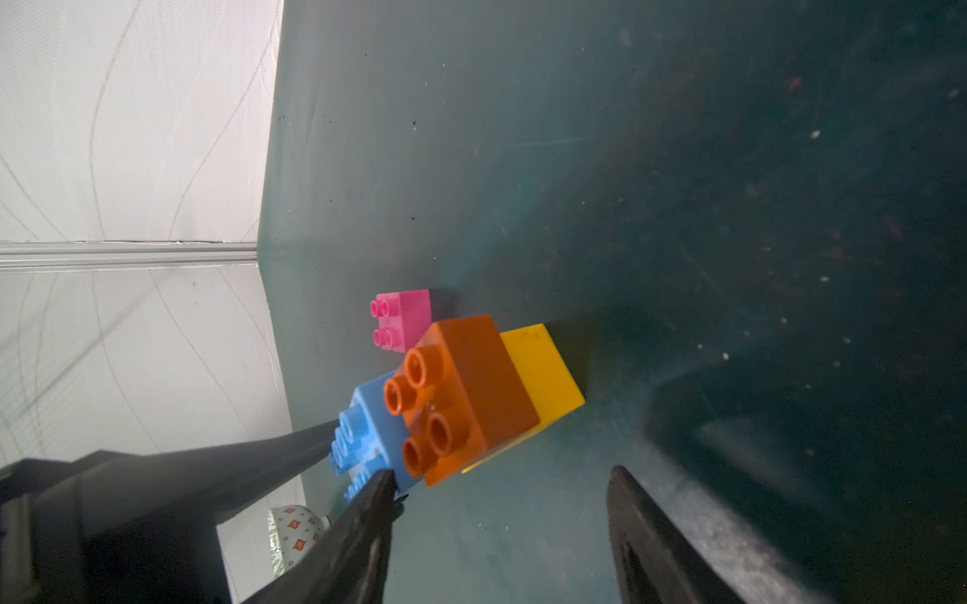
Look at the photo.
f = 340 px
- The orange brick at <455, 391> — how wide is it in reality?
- Roughly 3.3 cm.
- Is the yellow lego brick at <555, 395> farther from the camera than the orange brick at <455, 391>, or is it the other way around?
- The yellow lego brick.
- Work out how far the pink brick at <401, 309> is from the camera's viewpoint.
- Roughly 18.9 cm.
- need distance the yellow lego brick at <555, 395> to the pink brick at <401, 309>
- Roughly 10.5 cm.
